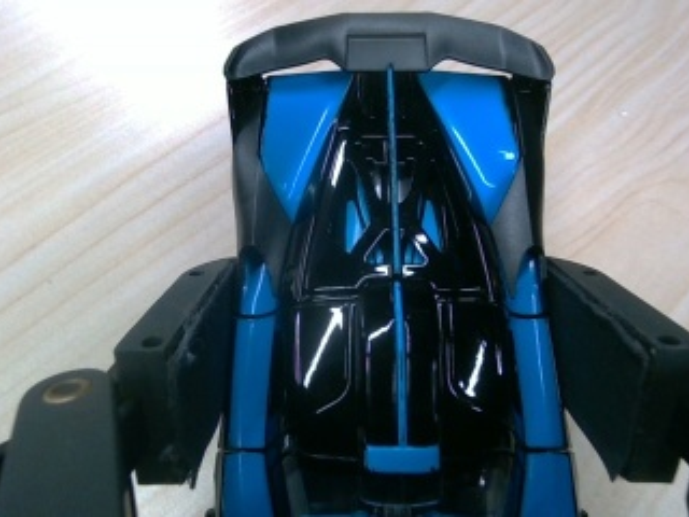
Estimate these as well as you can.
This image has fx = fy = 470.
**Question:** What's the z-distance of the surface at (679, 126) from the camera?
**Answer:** Seen from the camera, the surface at (679, 126) lies at a depth of 16 cm.

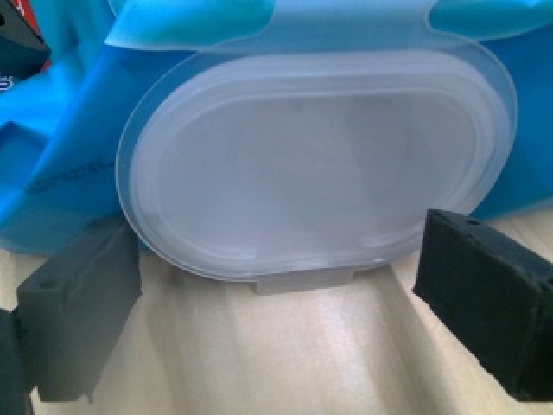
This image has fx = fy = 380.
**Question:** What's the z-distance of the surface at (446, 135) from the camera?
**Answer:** Seen from the camera, the surface at (446, 135) lies at a depth of 8 cm.

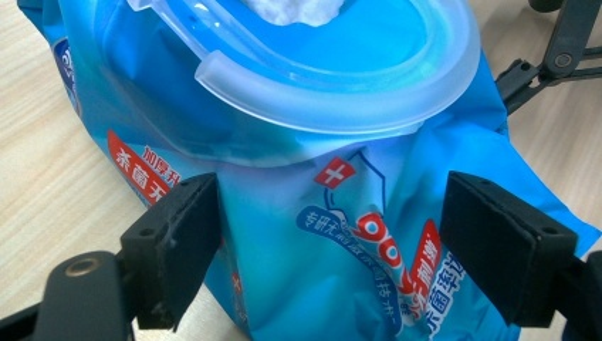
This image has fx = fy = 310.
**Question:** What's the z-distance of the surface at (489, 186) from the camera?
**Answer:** Seen from the camera, the surface at (489, 186) lies at a depth of 8 cm.

